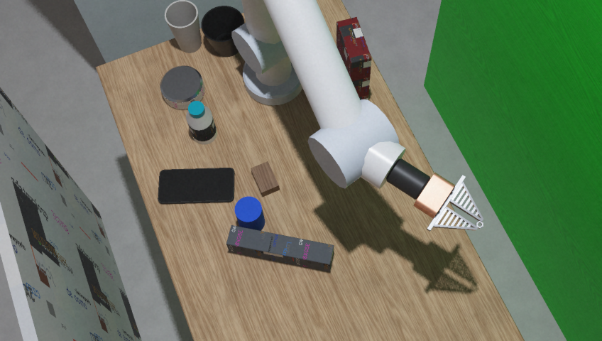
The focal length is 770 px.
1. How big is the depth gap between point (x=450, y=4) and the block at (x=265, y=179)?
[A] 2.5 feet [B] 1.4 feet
B
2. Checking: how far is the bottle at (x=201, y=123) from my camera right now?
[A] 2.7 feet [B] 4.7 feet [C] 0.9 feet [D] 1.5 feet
B
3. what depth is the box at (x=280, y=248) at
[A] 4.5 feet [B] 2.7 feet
A
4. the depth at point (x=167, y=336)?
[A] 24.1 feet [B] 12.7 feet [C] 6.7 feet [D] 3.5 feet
C
